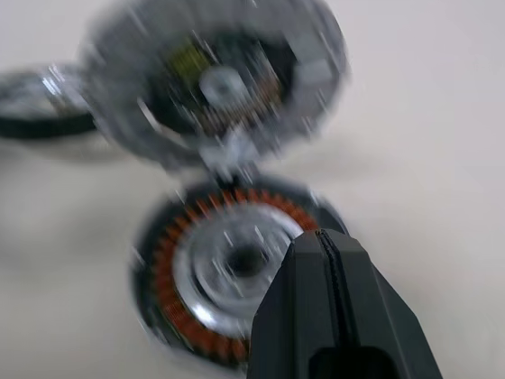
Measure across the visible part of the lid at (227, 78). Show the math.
Physical span ~ 8.9 cm
Edge pixels: (90, 78), (341, 78)
Span in pixels = 341 - 90 = 251 px
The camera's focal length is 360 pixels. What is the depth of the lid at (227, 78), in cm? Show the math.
Depth = focal length * physical span / span in pixels = 360 * 8.9 / 251 = 12.8 cm
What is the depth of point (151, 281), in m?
0.146
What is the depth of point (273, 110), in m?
0.150
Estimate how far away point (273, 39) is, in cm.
12.2
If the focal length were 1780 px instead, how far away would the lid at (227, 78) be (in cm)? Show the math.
Depth = focal length * physical span / span in pixels = 1780 * 8.9 / 251 = 63.1 cm
